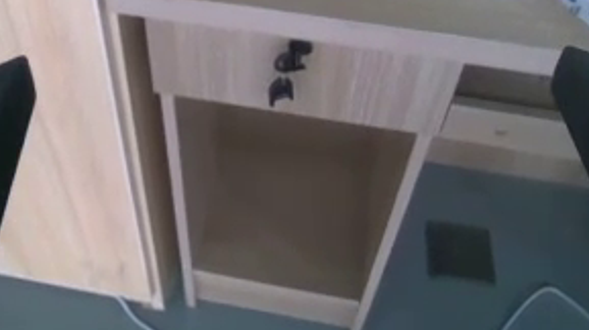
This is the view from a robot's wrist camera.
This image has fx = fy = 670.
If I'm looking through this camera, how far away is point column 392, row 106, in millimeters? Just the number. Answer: 612
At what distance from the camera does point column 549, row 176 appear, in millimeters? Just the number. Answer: 1203
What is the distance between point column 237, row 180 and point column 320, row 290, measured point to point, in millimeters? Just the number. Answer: 209
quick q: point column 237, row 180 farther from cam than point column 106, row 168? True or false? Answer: True
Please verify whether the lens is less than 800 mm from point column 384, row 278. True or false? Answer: False
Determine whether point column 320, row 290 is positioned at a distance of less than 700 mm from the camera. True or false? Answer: False
